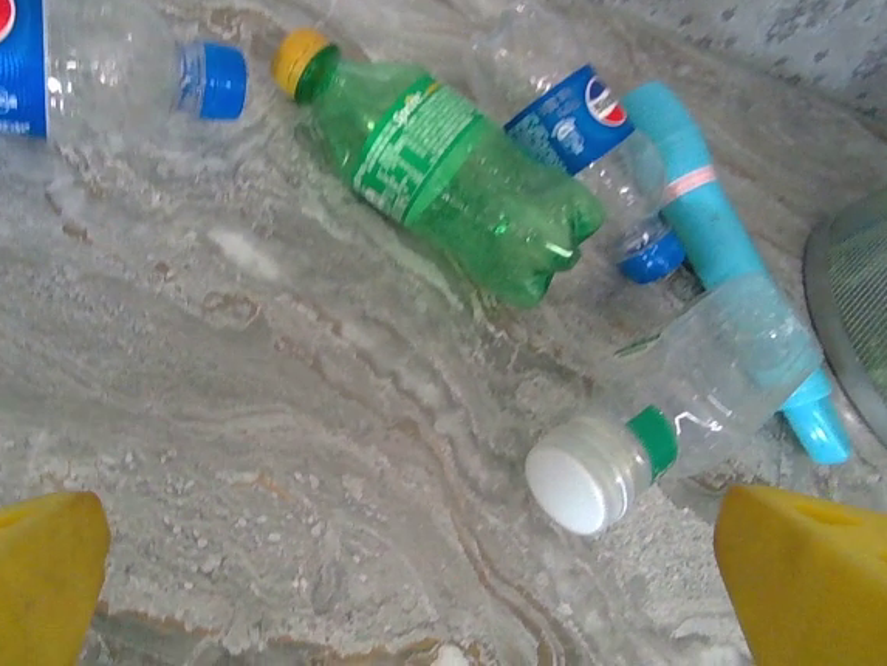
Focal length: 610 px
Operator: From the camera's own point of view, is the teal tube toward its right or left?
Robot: right
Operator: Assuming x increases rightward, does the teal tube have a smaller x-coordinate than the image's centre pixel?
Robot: no
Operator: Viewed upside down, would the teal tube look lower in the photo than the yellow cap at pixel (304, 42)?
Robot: no
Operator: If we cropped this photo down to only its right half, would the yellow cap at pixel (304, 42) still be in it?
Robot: no
